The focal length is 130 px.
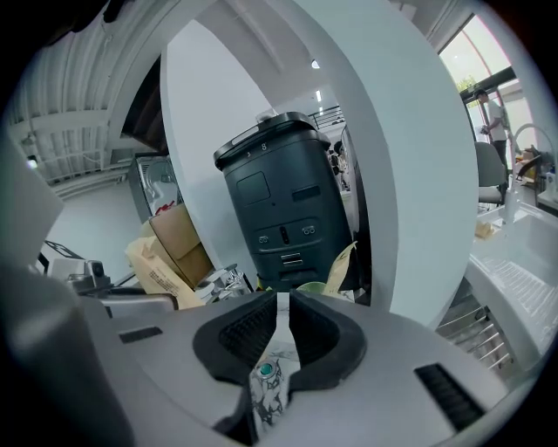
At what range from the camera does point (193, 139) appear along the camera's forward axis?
2.145 ft

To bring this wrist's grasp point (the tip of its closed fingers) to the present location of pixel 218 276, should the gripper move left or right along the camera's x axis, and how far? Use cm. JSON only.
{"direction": "left", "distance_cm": 11.2}

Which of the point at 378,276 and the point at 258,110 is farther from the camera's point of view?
the point at 258,110

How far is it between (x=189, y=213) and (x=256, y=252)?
17.88 inches

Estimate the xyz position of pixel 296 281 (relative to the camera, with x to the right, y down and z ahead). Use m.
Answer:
(0.080, 0.310, 0.670)

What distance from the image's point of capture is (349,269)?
1.962 feet

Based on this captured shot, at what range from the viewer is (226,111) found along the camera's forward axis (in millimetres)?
973

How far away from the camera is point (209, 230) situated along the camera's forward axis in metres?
0.700

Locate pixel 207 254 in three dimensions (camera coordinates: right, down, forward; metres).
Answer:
(-0.453, 0.191, 0.743)

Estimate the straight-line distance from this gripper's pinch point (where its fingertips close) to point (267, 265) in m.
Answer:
0.622

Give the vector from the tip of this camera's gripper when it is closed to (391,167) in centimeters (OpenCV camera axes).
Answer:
(17.4, -13.9, 5.0)

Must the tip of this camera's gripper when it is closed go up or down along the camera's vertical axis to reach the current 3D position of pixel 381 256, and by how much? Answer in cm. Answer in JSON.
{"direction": "down", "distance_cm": 3.8}

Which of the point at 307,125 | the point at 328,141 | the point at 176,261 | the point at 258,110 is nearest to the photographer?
the point at 307,125

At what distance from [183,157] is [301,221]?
72.7cm

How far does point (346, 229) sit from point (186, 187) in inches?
33.72

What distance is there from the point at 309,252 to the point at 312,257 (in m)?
0.030

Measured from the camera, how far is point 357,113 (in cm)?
20.0

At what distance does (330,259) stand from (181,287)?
0.595 metres

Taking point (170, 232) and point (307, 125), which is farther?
point (170, 232)

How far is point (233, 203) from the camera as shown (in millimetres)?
679

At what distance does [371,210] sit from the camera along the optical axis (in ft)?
1.125

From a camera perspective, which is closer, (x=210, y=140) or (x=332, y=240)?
(x=332, y=240)

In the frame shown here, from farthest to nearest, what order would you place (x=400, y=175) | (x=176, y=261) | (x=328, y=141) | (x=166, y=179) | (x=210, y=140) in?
(x=166, y=179)
(x=210, y=140)
(x=176, y=261)
(x=328, y=141)
(x=400, y=175)

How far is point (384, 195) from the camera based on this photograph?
220 mm

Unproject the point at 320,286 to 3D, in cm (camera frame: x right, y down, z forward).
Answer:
(7.7, 12.3, 23.7)

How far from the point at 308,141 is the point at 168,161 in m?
1.658

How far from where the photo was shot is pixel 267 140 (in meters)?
0.493
